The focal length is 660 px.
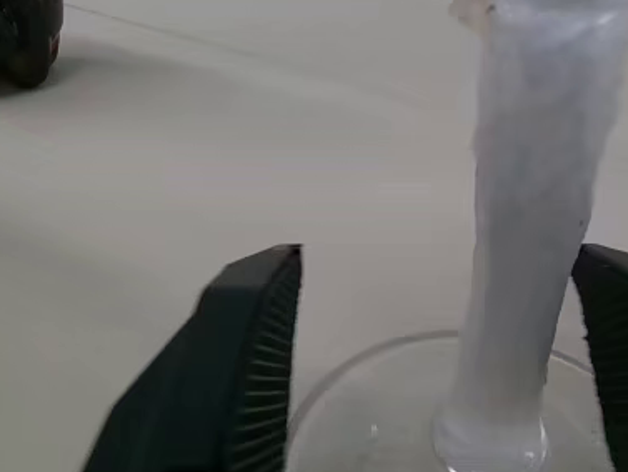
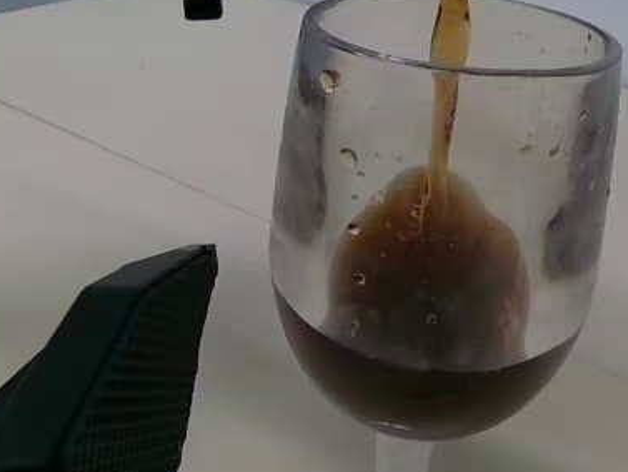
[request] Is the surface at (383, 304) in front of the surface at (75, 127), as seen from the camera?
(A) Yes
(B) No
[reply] (A) Yes
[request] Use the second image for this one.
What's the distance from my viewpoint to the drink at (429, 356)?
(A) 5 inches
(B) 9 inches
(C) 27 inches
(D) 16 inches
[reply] (A) 5 inches
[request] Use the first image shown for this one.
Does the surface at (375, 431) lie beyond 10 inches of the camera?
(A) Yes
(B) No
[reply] (B) No
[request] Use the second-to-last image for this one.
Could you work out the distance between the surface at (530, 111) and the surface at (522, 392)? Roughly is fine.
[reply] 2 inches
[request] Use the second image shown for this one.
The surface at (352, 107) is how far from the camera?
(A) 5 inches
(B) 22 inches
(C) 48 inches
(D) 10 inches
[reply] (A) 5 inches
